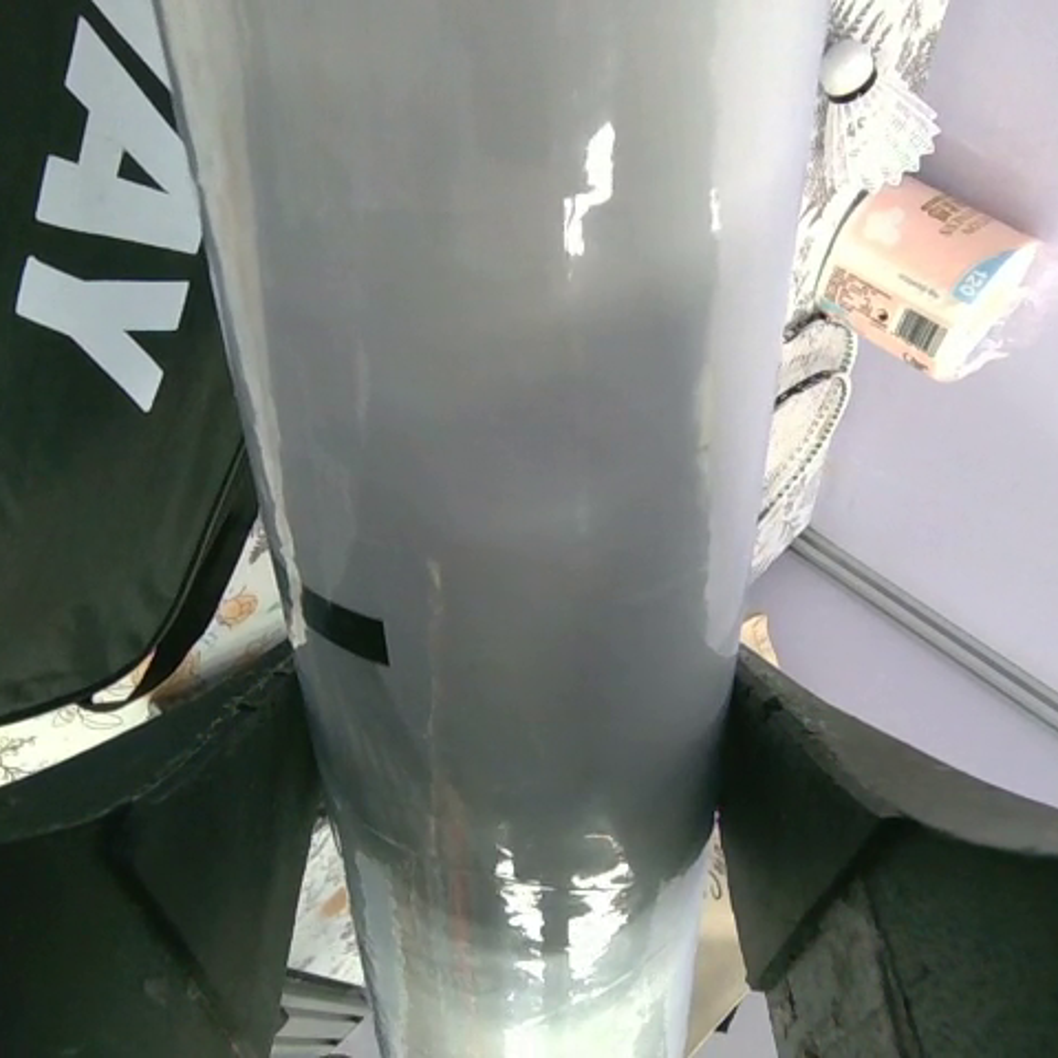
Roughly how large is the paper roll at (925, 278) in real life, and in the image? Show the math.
True span ≈ 12.5 cm
Endpoints: (837, 234), (1003, 317)
Span in the image = √((1003 − 837)² + (317 − 234)²) = 186 px
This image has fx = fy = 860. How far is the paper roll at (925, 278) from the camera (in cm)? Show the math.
Depth = focal length × true span ÷ span in the image = 860 × 12.5 ÷ 186 = 57.8 cm
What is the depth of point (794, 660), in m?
1.013
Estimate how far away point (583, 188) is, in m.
0.071
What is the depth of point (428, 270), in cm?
7.3
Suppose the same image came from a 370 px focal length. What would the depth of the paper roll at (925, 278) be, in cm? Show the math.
Depth = focal length × true span ÷ span in the image = 370 × 12.5 ÷ 186 = 24.9 cm
